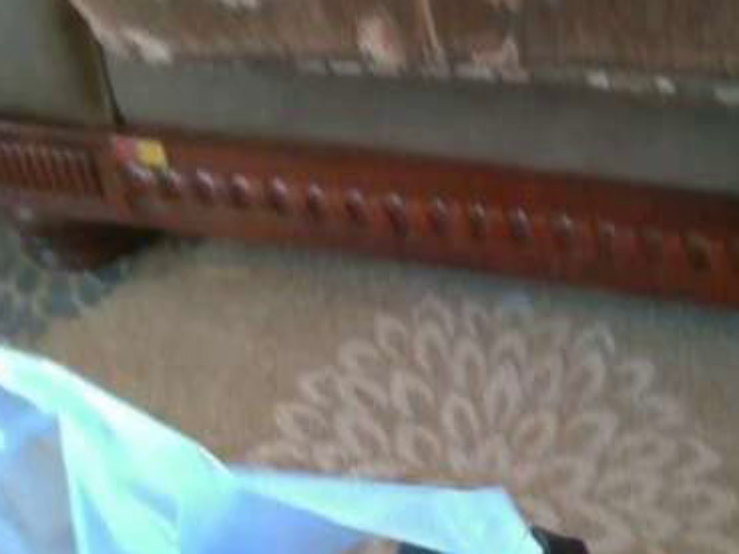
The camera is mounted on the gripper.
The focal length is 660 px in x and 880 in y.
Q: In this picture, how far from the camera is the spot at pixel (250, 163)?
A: 26.0in.
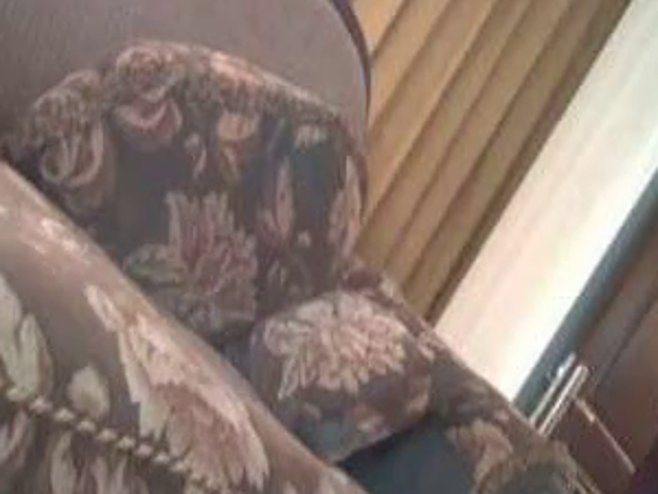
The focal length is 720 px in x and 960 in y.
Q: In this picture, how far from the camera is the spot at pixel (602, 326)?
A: 101.3in.
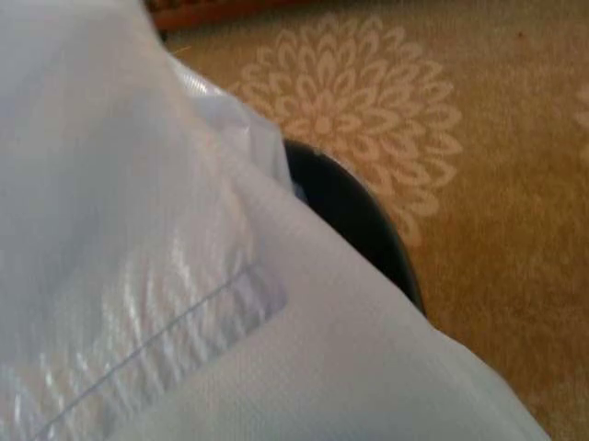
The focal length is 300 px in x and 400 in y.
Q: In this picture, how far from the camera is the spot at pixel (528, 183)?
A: 16.3in.
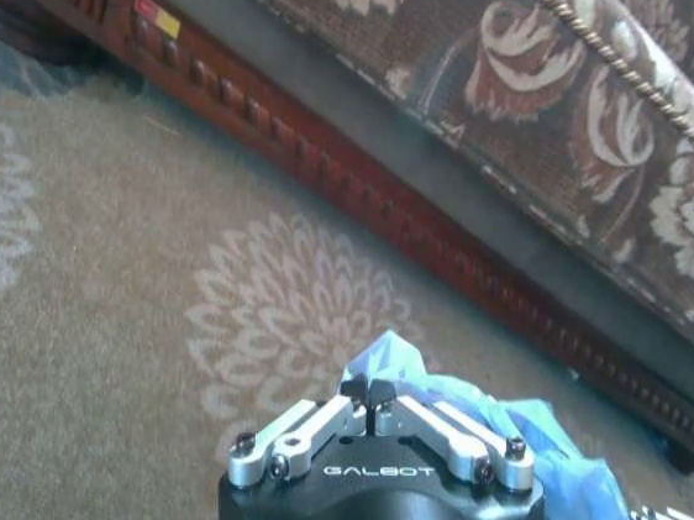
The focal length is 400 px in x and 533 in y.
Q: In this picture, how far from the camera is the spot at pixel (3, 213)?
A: 16.8in.
